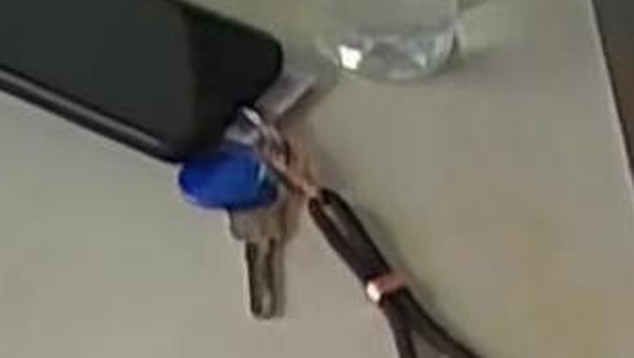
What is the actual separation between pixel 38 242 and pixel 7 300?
0.123ft

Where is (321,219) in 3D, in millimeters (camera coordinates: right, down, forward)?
(2, 15, 549)

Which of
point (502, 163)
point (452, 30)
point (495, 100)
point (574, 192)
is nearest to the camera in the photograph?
point (452, 30)

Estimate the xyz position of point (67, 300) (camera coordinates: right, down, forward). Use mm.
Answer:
(-89, 44, 537)

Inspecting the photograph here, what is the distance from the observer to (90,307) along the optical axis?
1.767 feet

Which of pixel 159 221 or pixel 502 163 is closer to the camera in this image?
pixel 159 221

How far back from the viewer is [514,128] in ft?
2.401

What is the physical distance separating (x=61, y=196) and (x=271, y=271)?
0.095 metres

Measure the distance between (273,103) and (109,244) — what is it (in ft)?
0.280

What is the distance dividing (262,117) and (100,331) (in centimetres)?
10.6

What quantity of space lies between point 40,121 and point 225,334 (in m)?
0.122

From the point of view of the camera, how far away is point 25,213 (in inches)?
22.81

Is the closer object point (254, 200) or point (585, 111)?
point (254, 200)

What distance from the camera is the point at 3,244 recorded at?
56.8 centimetres

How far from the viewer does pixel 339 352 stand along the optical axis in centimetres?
53.0

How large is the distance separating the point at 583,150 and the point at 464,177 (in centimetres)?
11.9

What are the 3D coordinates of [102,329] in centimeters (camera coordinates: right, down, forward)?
(-7.6, 5.4, 53.2)

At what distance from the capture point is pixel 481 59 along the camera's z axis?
2.119ft

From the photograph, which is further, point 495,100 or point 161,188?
point 495,100

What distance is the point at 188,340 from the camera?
1.760 ft

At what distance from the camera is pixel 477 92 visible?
666 millimetres

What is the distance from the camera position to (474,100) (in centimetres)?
67.2

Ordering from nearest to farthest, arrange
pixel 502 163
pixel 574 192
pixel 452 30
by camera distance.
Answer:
pixel 452 30 < pixel 502 163 < pixel 574 192
